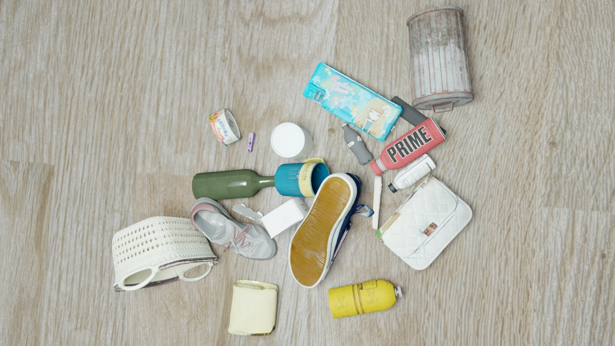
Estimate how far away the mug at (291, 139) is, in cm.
103.8
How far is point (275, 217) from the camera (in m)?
1.00
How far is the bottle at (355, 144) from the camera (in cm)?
104.5
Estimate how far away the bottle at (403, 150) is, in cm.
100.7
